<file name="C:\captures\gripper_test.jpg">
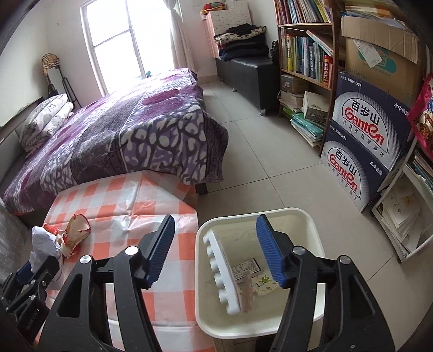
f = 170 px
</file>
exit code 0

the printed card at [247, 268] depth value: 43.6cm
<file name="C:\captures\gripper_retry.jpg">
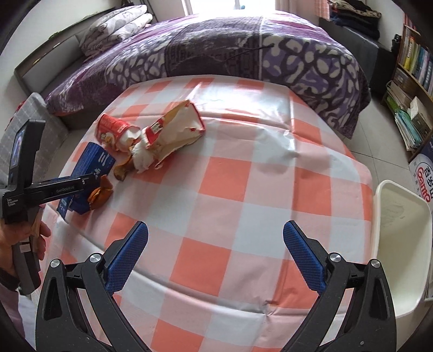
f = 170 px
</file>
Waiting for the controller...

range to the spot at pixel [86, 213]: 21.3cm
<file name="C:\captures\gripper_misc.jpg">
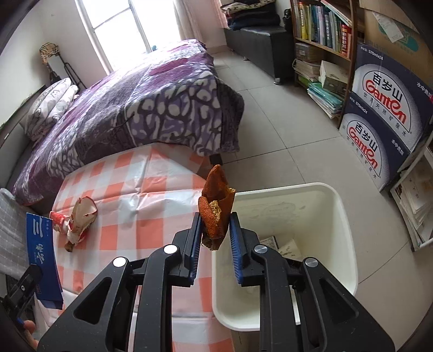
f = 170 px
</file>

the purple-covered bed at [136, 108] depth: 41.7cm
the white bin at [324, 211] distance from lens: 27.0cm
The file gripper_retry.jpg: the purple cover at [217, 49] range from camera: 32.5cm
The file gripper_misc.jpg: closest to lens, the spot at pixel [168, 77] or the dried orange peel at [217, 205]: the dried orange peel at [217, 205]
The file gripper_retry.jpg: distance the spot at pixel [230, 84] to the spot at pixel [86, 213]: 37.0cm
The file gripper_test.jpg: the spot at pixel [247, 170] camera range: 77.3cm
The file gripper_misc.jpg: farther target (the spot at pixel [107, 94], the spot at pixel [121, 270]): the spot at pixel [107, 94]
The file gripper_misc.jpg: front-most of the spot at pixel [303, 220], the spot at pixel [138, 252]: the spot at pixel [138, 252]
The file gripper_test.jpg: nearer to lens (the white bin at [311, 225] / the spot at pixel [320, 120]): the white bin at [311, 225]
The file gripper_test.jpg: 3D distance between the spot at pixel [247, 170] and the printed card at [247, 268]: 45.5cm
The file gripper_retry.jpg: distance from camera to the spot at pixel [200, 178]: 21.4cm
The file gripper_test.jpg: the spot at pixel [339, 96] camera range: 48.4cm
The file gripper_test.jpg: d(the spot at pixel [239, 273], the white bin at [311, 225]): 27.2cm
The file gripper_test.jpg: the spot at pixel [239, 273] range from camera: 42.6cm
